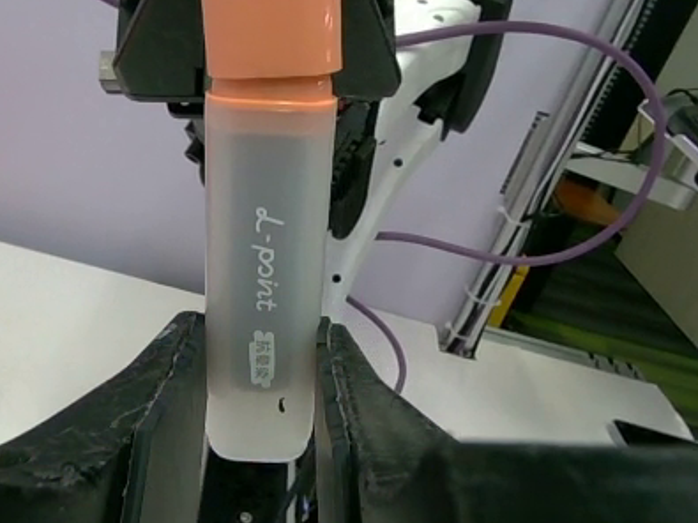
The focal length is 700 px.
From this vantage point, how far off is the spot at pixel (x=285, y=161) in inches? about 4.8 inches
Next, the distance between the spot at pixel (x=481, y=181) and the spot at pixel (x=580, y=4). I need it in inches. about 8.1 inches
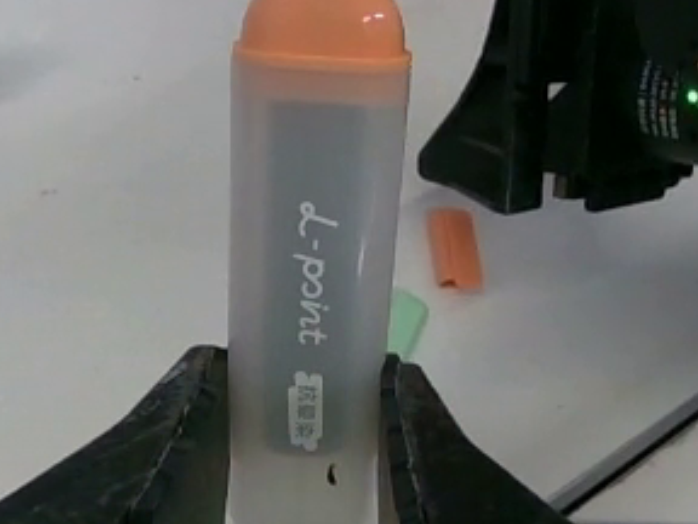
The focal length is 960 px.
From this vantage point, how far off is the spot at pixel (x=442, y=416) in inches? about 4.5 inches
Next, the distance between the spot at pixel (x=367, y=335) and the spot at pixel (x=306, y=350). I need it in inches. about 0.3 inches
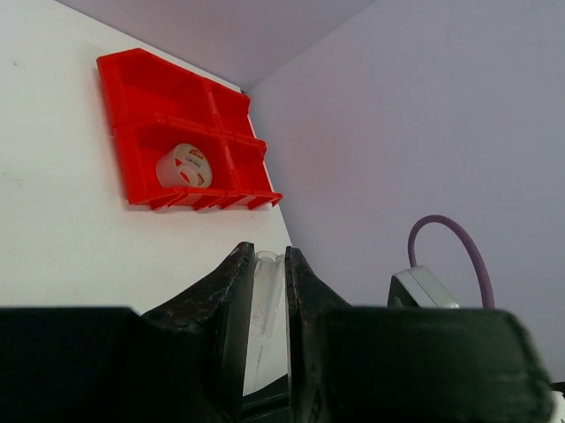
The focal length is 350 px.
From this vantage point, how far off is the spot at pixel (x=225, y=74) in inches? about 33.4 inches
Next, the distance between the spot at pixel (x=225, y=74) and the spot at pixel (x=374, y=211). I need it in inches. about 19.2 inches
